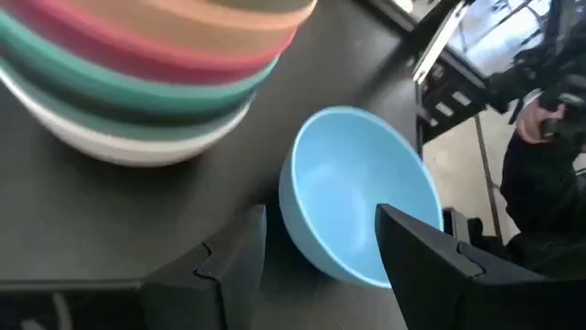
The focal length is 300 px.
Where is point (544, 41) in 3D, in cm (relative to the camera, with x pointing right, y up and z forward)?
(48.5, 24.6, 57.2)

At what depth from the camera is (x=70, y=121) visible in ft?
0.486

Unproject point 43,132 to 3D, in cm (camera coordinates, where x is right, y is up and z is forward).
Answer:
(-18.0, 2.5, 21.0)

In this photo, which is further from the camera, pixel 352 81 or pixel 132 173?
pixel 352 81

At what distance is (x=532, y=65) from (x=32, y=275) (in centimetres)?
79.4

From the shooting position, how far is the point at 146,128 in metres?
0.155

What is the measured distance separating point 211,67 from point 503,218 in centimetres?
246.2

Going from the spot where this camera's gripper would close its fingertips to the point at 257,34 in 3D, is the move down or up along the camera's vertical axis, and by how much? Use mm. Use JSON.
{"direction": "up", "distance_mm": 75}

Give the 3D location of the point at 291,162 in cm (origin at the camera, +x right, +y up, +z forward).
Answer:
(-0.3, 0.4, 20.6)

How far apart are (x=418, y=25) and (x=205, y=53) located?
1.853 feet

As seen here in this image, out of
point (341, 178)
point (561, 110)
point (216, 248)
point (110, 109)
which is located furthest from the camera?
point (561, 110)

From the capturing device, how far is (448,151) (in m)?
2.079

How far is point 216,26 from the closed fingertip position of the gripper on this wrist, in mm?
84

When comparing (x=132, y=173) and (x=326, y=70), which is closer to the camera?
(x=132, y=173)

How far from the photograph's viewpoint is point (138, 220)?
21.6 centimetres

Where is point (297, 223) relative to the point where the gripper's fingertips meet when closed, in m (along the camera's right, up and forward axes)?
(-0.009, -0.019, 0.093)

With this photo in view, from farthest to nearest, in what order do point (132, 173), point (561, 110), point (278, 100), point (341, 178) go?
1. point (561, 110)
2. point (278, 100)
3. point (341, 178)
4. point (132, 173)

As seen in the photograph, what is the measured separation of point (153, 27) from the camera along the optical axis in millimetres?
109

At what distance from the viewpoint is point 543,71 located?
57.3 cm

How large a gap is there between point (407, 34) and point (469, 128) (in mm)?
2174

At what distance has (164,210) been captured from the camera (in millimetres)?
227

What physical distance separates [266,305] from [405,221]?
18.1 cm

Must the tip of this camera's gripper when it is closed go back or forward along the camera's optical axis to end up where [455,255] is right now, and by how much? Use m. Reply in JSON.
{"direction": "back", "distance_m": 0.043}

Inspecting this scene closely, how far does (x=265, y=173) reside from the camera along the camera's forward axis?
0.286 metres

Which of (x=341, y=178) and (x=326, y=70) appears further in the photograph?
(x=326, y=70)

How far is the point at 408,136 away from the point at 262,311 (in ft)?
1.048

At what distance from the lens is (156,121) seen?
15.1cm
